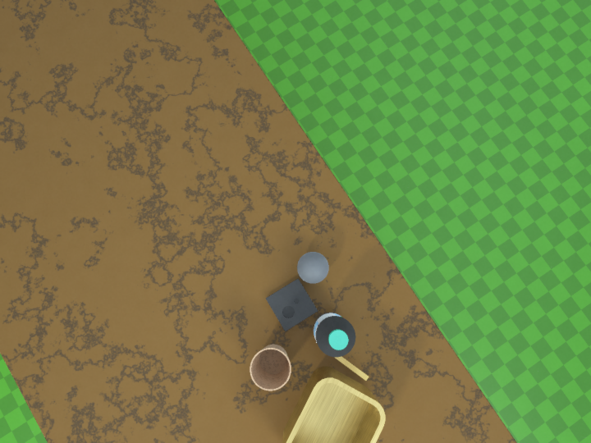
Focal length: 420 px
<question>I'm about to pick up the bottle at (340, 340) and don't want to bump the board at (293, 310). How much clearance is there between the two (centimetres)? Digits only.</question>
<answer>1.1</answer>
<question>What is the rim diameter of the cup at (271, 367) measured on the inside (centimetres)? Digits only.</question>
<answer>6.4</answer>
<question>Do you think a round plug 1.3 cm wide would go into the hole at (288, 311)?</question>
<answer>Yes.</answer>
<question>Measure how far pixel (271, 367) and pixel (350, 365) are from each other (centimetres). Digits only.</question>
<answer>14.8</answer>
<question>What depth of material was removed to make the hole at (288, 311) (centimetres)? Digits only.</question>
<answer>0.7</answer>
